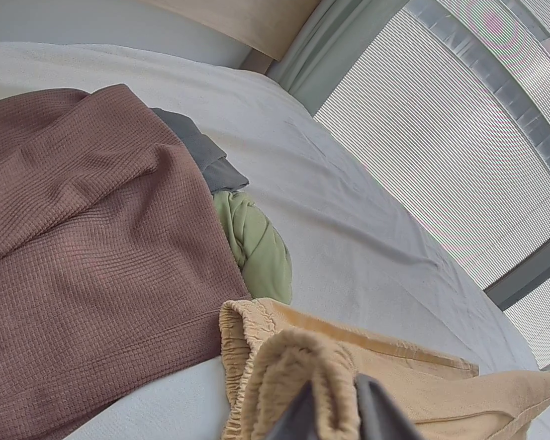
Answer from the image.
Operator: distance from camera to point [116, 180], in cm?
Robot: 16.4 cm
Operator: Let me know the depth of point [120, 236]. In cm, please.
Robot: 15.9 cm
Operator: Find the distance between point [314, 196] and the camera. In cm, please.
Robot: 46.4 cm
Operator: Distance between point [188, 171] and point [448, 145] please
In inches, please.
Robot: 44.7 in
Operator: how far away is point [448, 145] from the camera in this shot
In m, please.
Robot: 0.942 m
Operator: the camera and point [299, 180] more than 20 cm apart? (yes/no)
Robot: yes
